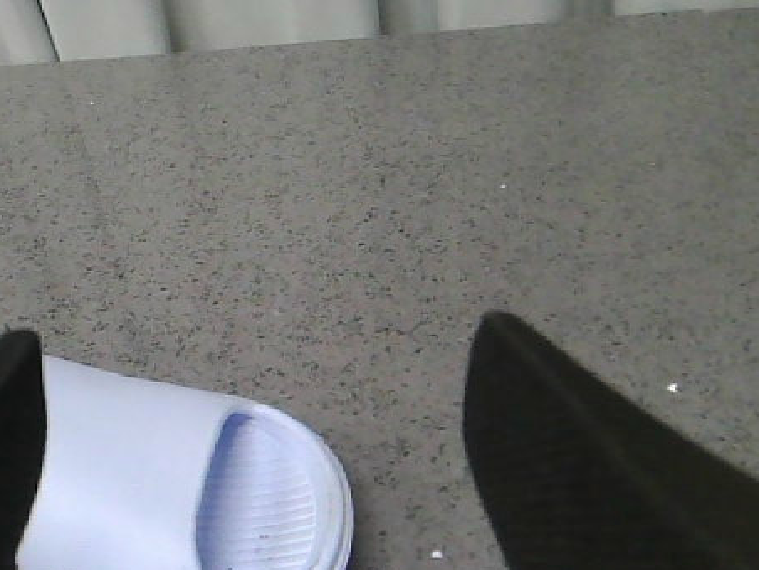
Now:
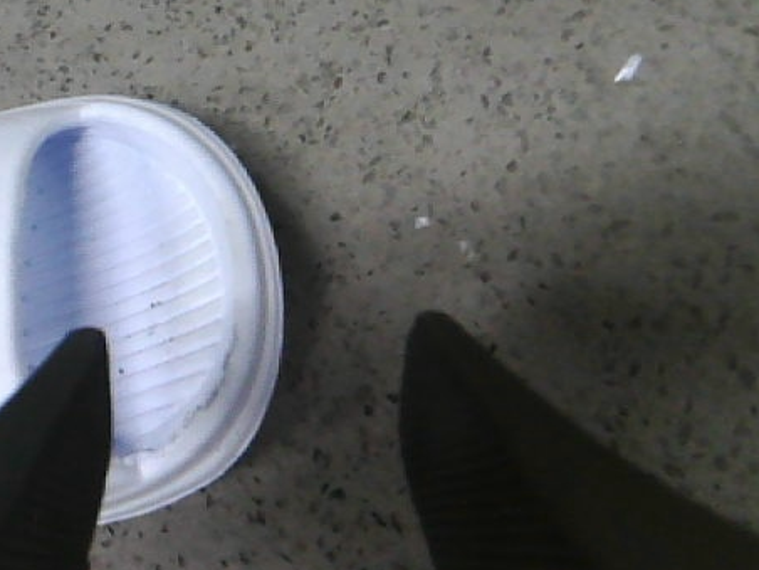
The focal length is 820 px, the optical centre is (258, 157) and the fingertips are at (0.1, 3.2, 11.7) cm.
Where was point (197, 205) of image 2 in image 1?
[309, 483]
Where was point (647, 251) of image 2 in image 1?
out of view
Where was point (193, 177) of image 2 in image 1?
[313, 465]
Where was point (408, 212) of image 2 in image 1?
[430, 545]
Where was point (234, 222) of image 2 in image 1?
[333, 497]
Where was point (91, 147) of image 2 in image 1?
[249, 431]
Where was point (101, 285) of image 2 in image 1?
[230, 517]
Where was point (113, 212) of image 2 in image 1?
[250, 475]
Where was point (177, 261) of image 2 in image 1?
[285, 514]
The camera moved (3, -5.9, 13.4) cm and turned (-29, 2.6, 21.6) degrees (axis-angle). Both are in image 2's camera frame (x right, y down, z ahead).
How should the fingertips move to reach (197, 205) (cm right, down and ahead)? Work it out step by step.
In image 1: (309, 483)
Lens distortion: small
Without the rotation = (309, 483) rotated by (29, -2.6, -21.6) degrees = (303, 29)
Shift in y = 29 − 205 = -176 px
Pixels from centre = 29 − 157 = -128 px
Depth = (focal length × move down − pixels from centre × move ahead) ÷ shift = (820 × (-5.9) − (-128) × 13.4) ÷ (-176) = (-4838 − (-1715.2)) ÷ (-176) = -3122.8 ÷ (-176) = 17.7 cm
Right of the camera = (x − centre x) × depth ÷ focal length = (197 − 258) × 17.7 ÷ 820 = -1.3 cm
Down from the camera = (y − centre y) × depth ÷ focal length = (205 − 157) × 17.7 ÷ 820 = 1.0 cm
From the fingertips = (right, down, depth) − fingertips = (-1.3, 1.0, 17.7) − (0.1, 3.2, 11.7) = (-1.4, -2.2, 6.0) cm
Would closing now pinch that exact spot? no
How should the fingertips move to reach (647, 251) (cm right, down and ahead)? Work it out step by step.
In image 1: out of view, so can't triangulate
Depth by eye ≈ 16.2 cm
Right of the camera = (x − centre x) × depth ÷ focal length = (647 − 258) × 16.2 ÷ 820 = 7.7 cm
Down from the camera = (y − centre y) × depth ÷ focal length = (251 − 157) × 16.2 ÷ 820 = 1.9 cm
From the fingertips = (right, down, depth) − fingertips = (7.7, 1.9, 16.2) − (0.1, 3.2, 11.7) = (7.6, -1.3, 4.5) cm
Would closing now pinch that exact spot? no
